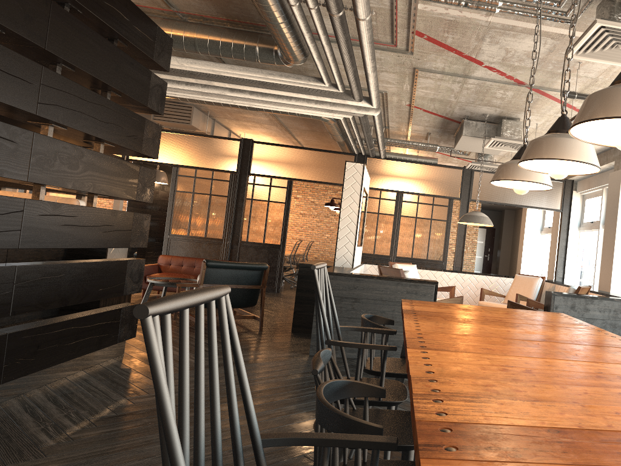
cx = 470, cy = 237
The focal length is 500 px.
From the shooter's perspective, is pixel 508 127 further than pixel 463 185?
No

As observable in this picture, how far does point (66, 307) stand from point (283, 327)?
2877 millimetres

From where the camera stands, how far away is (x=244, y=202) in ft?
28.8

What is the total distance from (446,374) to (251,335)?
476 centimetres

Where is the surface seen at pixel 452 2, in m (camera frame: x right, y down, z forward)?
(-0.13, -1.66, 3.55)

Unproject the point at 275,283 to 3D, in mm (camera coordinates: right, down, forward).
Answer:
(-3813, 892, 9877)

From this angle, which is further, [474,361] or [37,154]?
[37,154]

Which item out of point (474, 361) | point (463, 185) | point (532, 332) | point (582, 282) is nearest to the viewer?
point (474, 361)

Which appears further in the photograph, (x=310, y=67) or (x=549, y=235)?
(x=549, y=235)

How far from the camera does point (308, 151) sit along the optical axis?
29.5 ft

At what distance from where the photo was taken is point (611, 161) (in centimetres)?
829

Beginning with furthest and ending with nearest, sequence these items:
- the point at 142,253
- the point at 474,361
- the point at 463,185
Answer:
the point at 142,253, the point at 463,185, the point at 474,361

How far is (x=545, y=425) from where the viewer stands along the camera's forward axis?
3.59 feet

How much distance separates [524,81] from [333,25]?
2.48 metres

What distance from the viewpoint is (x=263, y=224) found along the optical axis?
9.87m

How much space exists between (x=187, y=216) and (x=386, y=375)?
8.63m

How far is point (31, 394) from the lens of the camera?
3.12 m

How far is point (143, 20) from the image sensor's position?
12.8 feet

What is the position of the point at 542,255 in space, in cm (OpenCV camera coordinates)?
(187, 44, 1313)

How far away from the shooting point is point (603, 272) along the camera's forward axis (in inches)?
315

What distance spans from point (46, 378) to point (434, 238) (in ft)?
24.2

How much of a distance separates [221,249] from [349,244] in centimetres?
493

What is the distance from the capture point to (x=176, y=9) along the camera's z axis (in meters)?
4.61
